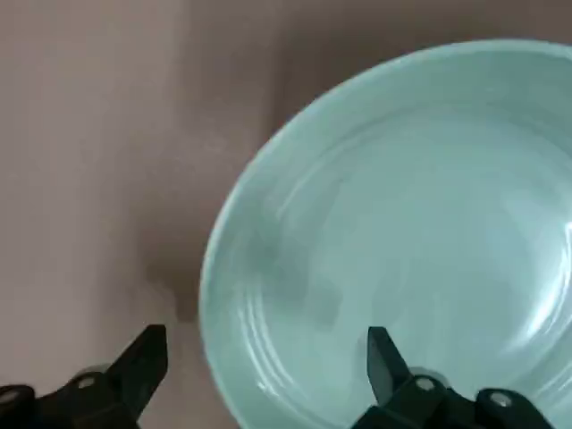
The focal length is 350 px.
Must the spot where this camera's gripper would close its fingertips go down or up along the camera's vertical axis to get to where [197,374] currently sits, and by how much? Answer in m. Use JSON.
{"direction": "down", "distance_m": 0.028}

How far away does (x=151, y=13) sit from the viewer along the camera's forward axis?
0.435ft

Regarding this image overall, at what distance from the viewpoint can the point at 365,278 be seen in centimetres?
15.6

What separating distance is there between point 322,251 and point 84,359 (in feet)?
0.43

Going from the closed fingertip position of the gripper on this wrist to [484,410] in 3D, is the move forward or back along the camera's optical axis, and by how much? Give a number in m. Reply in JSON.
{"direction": "back", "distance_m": 0.067}

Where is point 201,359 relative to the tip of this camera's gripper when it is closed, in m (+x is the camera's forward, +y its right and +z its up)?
(0.016, -0.035, -0.019)

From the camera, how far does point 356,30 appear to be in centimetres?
13.4

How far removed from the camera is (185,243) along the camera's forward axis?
0.16 m

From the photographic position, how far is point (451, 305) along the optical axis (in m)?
0.16

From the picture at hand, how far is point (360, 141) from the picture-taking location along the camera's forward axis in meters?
0.14

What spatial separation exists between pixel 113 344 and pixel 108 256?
0.152 feet

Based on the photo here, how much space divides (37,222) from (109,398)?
0.341 ft

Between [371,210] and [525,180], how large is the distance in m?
0.07

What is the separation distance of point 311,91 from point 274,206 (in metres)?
0.05

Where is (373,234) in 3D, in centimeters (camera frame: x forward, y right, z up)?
(15.2, 3.7, -0.7)

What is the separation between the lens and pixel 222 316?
14.2 cm

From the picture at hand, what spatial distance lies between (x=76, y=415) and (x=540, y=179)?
0.18 m

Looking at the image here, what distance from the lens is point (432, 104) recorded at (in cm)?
13.0

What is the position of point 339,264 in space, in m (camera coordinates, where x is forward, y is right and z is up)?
(0.155, 0.023, -0.020)

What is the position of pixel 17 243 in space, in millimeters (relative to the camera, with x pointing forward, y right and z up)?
(156, -123, -11)

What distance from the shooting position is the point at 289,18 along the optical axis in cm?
13.3

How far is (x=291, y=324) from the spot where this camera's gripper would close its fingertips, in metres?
0.01

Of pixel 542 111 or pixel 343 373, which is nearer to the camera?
pixel 542 111

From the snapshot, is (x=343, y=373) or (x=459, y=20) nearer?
(x=459, y=20)

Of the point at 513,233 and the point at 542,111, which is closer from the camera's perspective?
the point at 542,111
